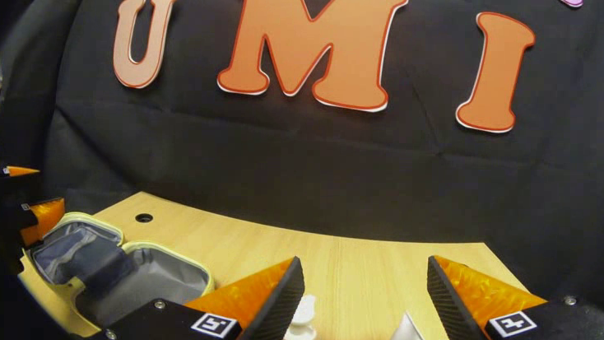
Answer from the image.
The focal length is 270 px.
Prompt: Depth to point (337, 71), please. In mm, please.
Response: about 445 mm

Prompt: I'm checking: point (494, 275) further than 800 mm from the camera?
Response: no

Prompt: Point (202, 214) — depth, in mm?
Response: about 679 mm

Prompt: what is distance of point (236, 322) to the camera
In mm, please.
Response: about 81 mm

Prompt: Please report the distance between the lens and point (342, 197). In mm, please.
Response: about 568 mm

